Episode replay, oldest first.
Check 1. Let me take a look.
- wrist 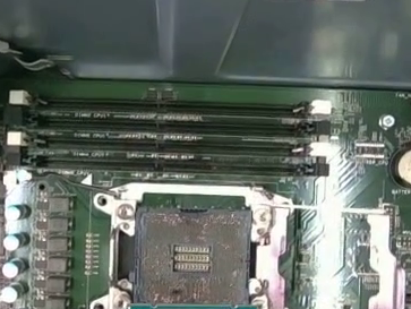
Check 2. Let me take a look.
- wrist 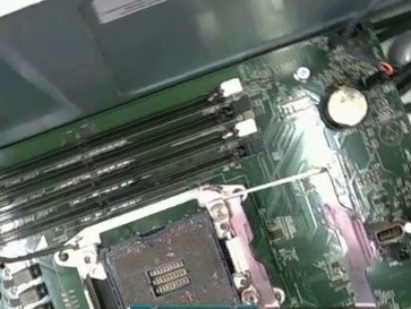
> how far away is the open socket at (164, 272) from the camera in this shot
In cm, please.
It's 22.3 cm away.
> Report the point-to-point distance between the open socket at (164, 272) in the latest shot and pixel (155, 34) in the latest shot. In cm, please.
Around 12.1 cm, point to point.
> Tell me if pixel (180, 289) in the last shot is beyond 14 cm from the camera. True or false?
True.
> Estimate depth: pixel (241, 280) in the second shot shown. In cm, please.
The depth is 22.3 cm.
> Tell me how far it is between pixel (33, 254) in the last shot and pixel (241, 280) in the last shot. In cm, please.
10.6 cm
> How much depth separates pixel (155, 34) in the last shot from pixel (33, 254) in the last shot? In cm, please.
By about 6.3 cm.
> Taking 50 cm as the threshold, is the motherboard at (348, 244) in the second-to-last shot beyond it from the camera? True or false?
False.
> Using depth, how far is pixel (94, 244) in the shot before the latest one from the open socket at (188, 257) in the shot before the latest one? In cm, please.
My estimate is 4.9 cm.
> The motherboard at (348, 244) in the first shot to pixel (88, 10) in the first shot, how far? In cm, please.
I get 17.2 cm.
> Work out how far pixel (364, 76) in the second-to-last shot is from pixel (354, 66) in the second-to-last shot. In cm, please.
2.1 cm or so.
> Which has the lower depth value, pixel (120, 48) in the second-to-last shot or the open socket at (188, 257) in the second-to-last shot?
That would be pixel (120, 48) in the second-to-last shot.
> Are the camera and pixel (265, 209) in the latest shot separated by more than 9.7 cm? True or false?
True.
